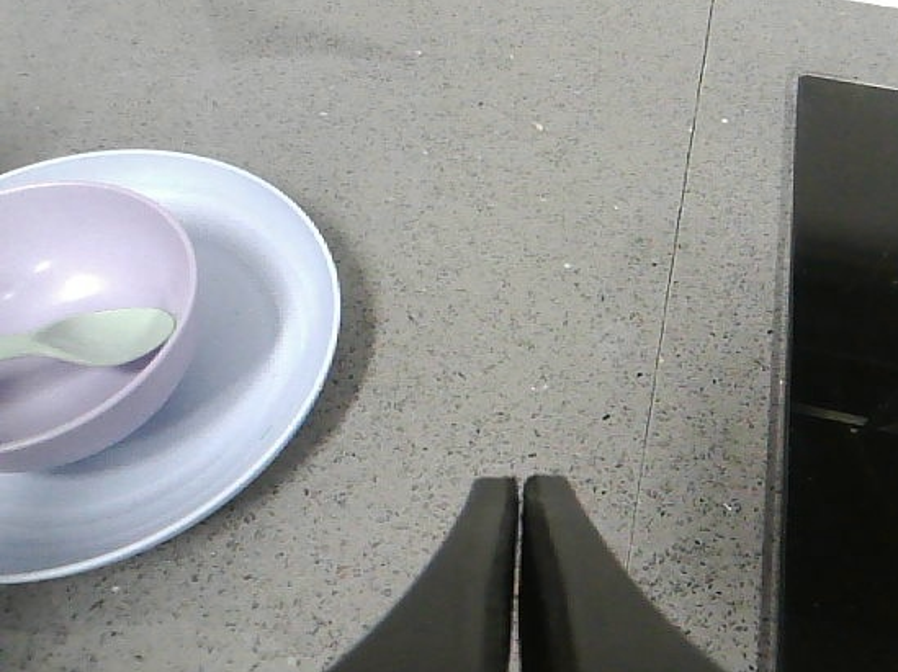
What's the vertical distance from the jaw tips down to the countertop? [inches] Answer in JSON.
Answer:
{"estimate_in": 7.9}
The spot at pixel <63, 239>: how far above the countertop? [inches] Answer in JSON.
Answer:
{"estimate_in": 1.5}
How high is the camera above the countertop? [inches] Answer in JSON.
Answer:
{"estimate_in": 12.4}
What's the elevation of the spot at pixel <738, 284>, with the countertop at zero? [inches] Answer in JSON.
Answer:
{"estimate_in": 0.0}
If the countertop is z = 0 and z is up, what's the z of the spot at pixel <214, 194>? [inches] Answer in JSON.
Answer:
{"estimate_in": 0.8}
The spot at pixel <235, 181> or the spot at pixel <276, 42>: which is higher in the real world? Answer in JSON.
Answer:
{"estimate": "spot at pixel <235, 181>"}
